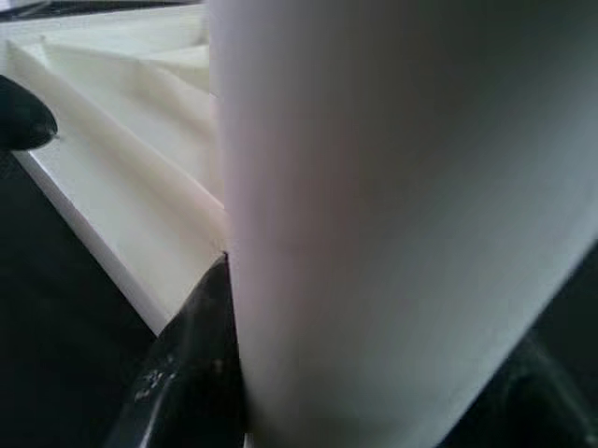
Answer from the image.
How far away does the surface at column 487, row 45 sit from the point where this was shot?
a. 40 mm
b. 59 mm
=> a
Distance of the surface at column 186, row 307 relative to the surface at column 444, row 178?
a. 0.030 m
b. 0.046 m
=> b
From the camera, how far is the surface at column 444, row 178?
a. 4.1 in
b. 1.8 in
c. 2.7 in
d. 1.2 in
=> b
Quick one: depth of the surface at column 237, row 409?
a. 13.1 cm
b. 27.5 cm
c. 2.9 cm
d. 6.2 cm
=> d
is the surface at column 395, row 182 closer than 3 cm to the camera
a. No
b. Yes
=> a
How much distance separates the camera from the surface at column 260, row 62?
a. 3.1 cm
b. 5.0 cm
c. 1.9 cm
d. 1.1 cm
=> b
